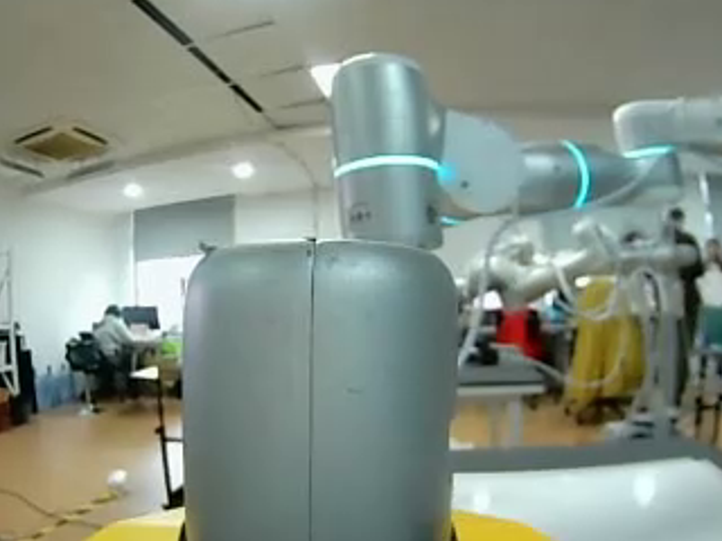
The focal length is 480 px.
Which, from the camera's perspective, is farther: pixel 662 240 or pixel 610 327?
pixel 610 327

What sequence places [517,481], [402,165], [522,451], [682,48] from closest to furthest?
1. [402,165]
2. [517,481]
3. [522,451]
4. [682,48]

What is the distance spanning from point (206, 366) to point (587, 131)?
481.5 cm

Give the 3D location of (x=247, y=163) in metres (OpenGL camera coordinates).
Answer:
(-1.132, 1.094, -4.651)

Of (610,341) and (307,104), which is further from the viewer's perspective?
(307,104)

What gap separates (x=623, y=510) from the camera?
0.452 meters

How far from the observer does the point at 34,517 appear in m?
1.764

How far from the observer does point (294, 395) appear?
7.1cm

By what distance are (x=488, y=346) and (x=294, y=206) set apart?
3.754m

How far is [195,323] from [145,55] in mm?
3106

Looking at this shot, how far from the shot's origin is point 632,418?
2.045 m

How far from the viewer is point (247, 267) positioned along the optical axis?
7.5 cm

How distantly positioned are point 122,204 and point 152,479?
3.807 m

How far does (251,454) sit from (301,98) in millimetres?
3724

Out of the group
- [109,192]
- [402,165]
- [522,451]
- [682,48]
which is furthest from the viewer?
[109,192]

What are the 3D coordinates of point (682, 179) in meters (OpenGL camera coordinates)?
(0.515, 0.156, -0.632)

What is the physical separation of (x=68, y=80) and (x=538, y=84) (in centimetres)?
338.4

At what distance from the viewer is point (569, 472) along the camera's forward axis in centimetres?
60.4

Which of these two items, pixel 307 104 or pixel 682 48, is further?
pixel 307 104

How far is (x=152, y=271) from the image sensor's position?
18.041ft

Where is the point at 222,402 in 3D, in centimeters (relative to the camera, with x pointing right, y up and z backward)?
(-2.2, -2.1, -7.2)

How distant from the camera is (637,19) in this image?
7.524ft

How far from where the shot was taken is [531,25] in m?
2.557
